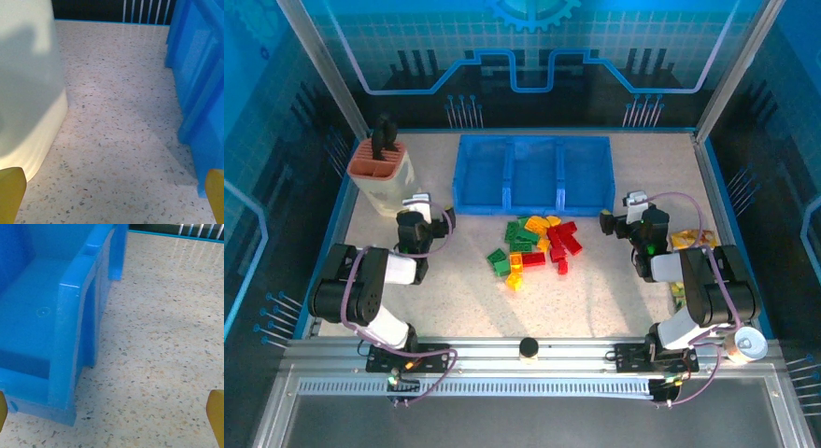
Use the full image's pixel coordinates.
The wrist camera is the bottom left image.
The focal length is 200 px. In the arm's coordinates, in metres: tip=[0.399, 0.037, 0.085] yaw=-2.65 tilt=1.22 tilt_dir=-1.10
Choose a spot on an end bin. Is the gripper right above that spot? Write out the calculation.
End bin: at (14, 328)
Going straight down, the gripper lands at: (101, 443)
Gap right in the image ≈ -0.092 m
Gap up in the image ≈ 0.105 m
Image right, in the arm's axes = (cos(yaw), sin(yaw)) = (cos(-2.65), sin(-2.65)) = (-0.882, -0.472)
Image up, in the arm's axes = (-sin(yaw), cos(yaw)) = (0.472, -0.882)
Move = gap right × image right + gap up × image up = -0.092 × (-0.882, -0.472) + 0.105 × (0.472, -0.882) = (0.131, -0.049) m
Target = tip + move = (0.399, 0.037) + (0.131, -0.049) = (0.530, -0.012) m
Distance to move = √(0.131² + (-0.049)²) = 0.140 m
Lined up (within 0.02 m)? 0.140 ≥ 0.02, so no
